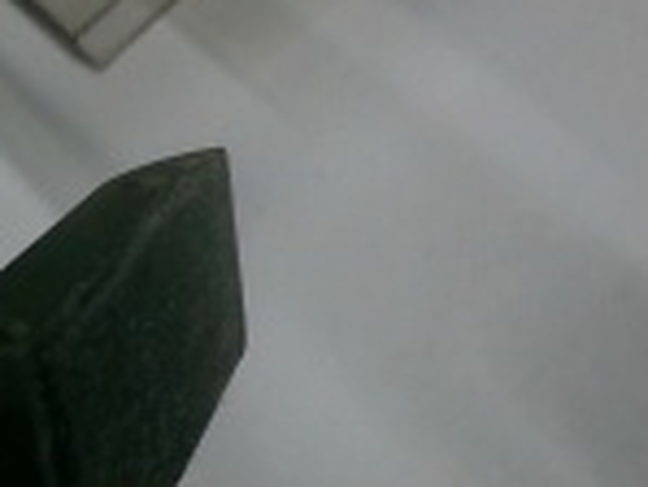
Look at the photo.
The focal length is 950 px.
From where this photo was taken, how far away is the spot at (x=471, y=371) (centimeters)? 14.4
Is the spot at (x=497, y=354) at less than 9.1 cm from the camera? No.
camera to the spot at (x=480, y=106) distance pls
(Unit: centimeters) 16.2
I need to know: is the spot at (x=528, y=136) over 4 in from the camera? Yes.
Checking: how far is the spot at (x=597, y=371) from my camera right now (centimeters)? 13.9
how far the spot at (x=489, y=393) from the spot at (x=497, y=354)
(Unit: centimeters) 0.6
